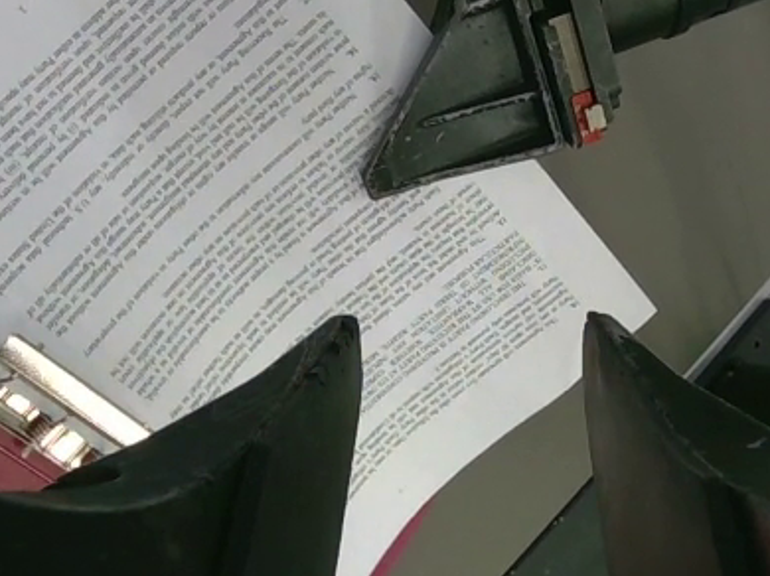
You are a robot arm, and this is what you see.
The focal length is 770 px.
- The paper at column 101, row 139 — depth? In metres, please.
= 0.295
- distance left right from fingers to the paper at column 101, row 139? In metres, please. Positive means left.
= +0.142
